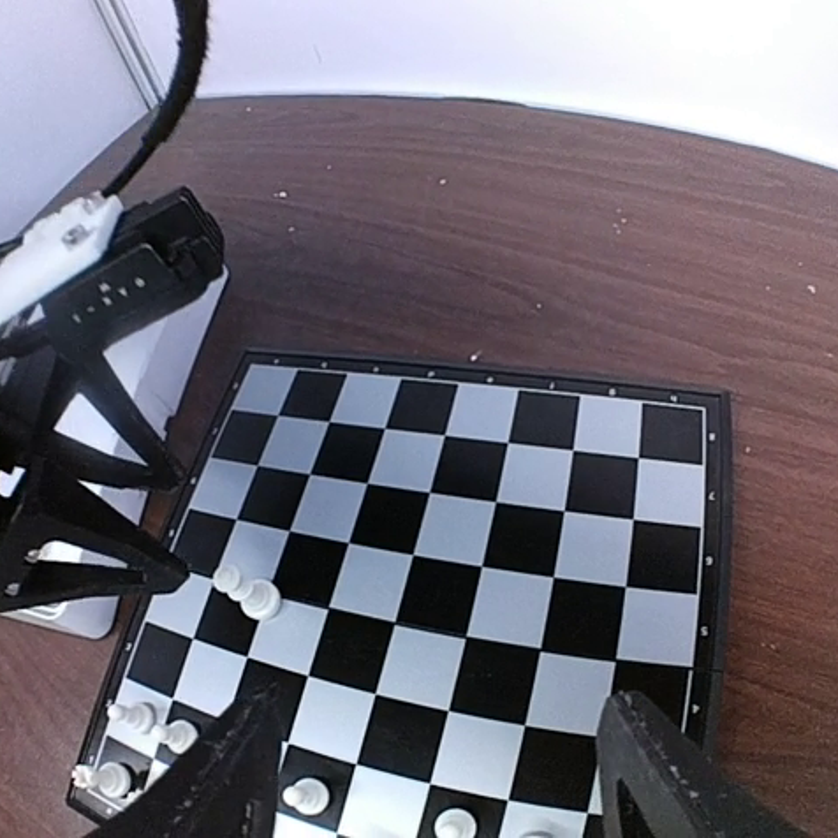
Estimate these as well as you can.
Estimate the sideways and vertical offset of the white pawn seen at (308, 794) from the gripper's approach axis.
left by 0.051 metres, down by 0.139 metres
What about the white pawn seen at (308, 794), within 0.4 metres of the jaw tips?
yes
